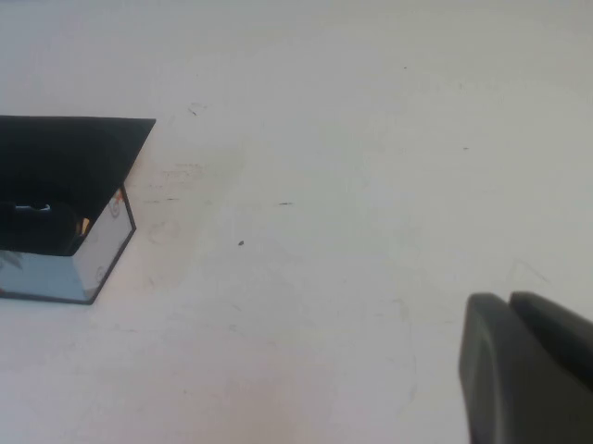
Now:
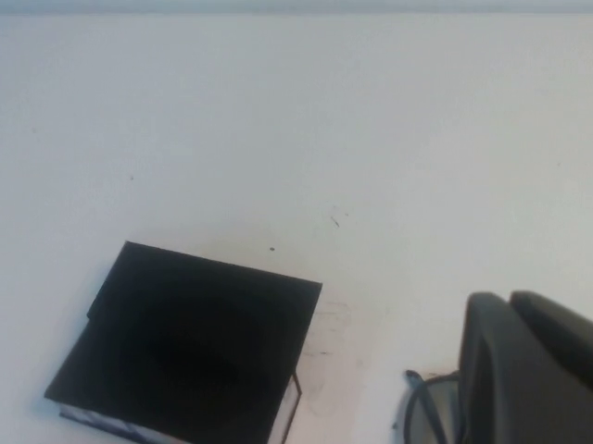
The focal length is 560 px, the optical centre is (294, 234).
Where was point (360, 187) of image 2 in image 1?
[220, 89]
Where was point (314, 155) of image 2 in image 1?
[176, 72]
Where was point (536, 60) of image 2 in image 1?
[385, 11]
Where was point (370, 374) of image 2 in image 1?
[217, 209]
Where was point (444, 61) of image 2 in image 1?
[304, 14]
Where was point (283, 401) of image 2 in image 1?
[111, 204]
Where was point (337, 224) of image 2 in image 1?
[195, 114]
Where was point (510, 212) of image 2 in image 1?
[360, 97]
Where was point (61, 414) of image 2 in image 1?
out of view
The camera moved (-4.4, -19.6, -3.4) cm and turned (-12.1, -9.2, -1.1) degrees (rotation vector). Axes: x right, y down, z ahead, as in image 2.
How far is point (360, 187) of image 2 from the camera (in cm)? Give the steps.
In image 1: (220, 89)
Lens distortion: small
With the camera's turn undone = (220, 89) rotated by (12.1, 9.2, 1.1) degrees = (313, -46)
Disparity in y = -46 - 187 = -233 px
Pixels from centre = -46 - 234 = -280 px
Depth = (focal length · move down - pixels from centre · move ahead) / disparity = (560 · (-19.6) - (-280) · (-3.4)) / (-233) = (-10976 - 952) / (-233) = -11928 / (-233) = 51.2 cm
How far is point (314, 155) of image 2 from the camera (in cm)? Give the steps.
In image 1: (176, 72)
Lens distortion: small
With the camera's turn undone = (176, 72) rotated by (12.1, 9.2, 1.1) degrees = (266, -63)
Disparity in y = -63 - 155 = -218 px
Pixels from centre = -63 - 234 = -297 px
Depth = (focal length · move down - pixels from centre · move ahead) / disparity = (560 · (-19.6) - (-297) · (-3.4)) / (-218) = (-10976 - 1009.8) / (-218) = -11985.8 / (-218) = 55.0 cm
